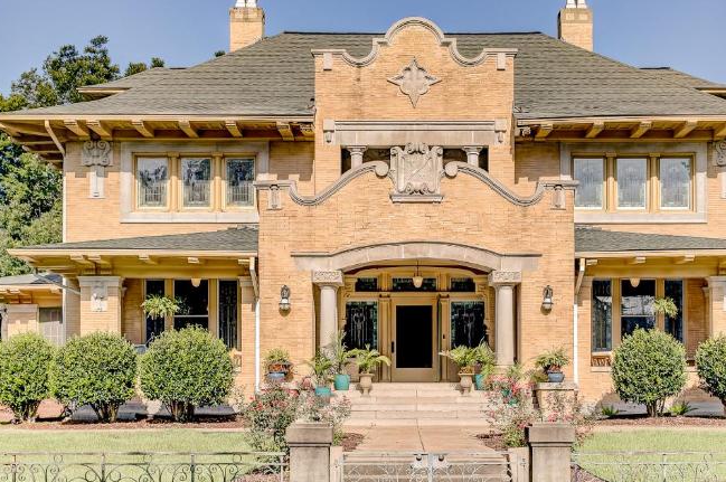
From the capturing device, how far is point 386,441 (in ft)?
53.2

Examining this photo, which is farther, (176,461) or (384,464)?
(176,461)

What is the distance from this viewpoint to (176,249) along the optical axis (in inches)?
876

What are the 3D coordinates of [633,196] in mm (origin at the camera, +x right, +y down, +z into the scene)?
(7857, -1300, 25055)

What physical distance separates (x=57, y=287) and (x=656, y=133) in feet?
58.4

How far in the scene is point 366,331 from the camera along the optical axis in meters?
24.5

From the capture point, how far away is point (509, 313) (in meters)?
21.1

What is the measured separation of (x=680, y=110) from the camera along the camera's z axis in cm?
2398

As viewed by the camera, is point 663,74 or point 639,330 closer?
point 639,330

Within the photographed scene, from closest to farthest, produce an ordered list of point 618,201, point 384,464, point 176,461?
point 384,464 < point 176,461 < point 618,201

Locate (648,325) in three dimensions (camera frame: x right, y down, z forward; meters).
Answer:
(7.92, 2.36, 23.83)

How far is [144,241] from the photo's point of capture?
23.5 metres

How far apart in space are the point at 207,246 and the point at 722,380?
1308 cm

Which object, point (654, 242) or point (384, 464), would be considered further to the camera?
point (654, 242)

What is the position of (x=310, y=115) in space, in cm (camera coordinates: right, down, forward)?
(-144, -345, 2433)

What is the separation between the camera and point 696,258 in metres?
22.5

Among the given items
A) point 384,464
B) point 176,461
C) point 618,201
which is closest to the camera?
point 384,464

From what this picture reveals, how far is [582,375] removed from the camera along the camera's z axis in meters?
22.9

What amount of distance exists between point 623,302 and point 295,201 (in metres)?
9.53

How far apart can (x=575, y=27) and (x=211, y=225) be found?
49.5 ft

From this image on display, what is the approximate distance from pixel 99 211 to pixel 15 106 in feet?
81.9

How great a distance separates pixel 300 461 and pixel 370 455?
63.3 inches

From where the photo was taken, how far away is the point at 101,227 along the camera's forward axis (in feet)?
82.9
